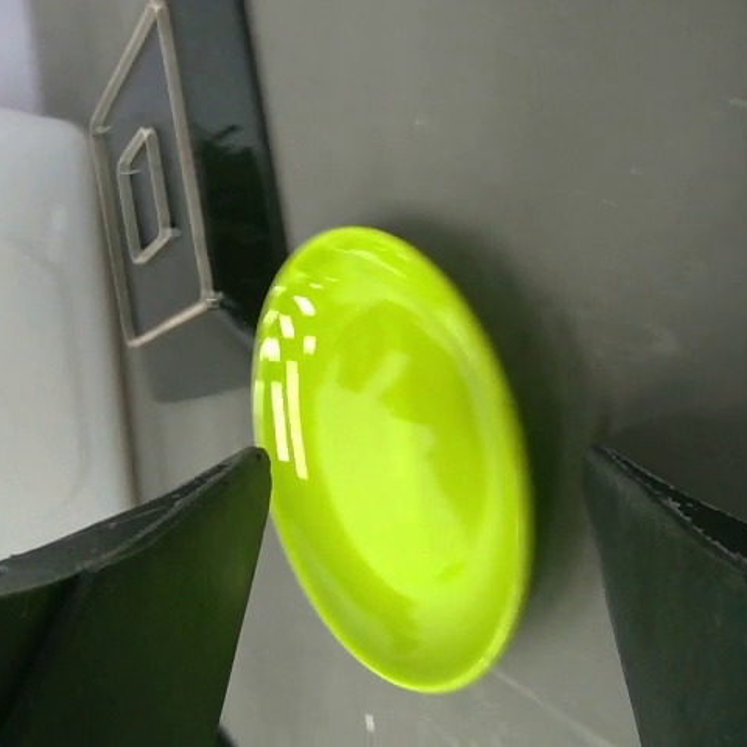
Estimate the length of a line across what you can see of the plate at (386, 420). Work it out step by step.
Real size ≈ 14.1 cm
Edges: (347, 228), (441, 690)
Size in pixels = √((441 − 347)² + (690 − 228)²) = 471 px
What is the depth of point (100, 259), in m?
0.460
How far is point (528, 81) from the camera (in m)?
0.152
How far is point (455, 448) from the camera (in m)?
0.181
